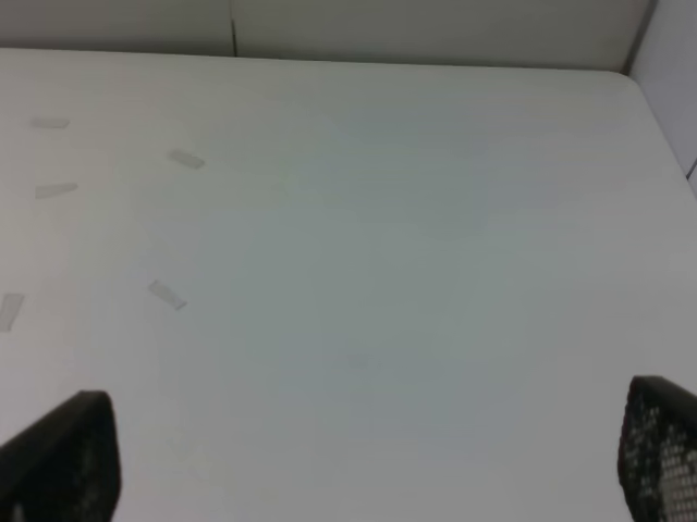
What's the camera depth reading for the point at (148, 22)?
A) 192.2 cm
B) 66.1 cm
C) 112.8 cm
B
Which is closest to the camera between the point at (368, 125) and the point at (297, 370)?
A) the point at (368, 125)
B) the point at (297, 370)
B
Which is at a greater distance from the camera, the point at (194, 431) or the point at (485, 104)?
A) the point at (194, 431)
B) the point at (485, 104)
B
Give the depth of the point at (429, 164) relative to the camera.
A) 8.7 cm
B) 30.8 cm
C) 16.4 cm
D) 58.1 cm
D
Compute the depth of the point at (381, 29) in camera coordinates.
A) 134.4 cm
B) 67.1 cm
B
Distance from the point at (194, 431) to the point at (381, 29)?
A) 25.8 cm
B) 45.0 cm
B
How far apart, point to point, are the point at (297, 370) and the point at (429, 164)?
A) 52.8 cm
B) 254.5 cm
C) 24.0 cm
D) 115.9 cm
C
